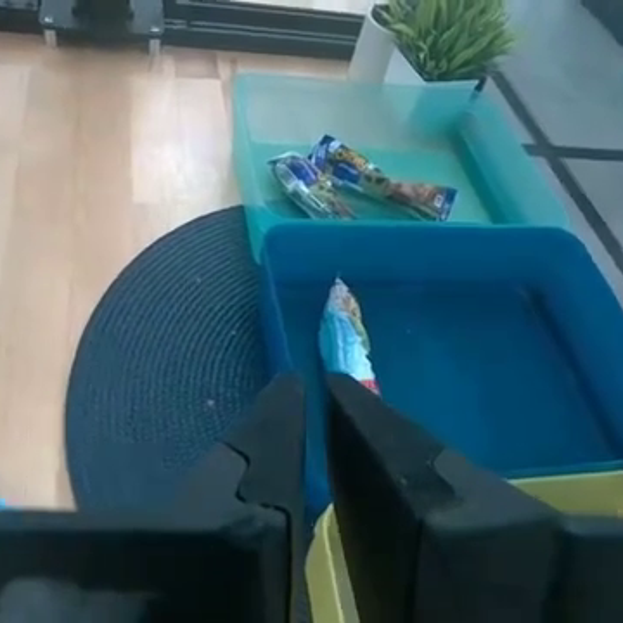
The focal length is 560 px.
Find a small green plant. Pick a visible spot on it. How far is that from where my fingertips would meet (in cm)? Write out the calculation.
Where the fingertips would meet: at (311, 403), depth ≈ 10.9 cm
Small green plant: at (452, 33), depth ≈ 51.7 cm
Ahead = object depth − fingertip depth = 51.7 − 10.9 = 40.8 cm
Right of the fingertips ≈ 17.2 cm
Down from the fingertips ≈ -27.5 cm
Straight-line distance = √(ahead² + right² + down²) = √(40.8² + 17.2² + (-27.5)²) = 52.1 cm
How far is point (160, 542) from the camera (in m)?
0.033
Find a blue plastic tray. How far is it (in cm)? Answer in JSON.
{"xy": [513, 362], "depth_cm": 44.8}
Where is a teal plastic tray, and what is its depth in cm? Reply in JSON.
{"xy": [433, 130], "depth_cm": 59.3}
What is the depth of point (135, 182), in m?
0.497
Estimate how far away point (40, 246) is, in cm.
43.6
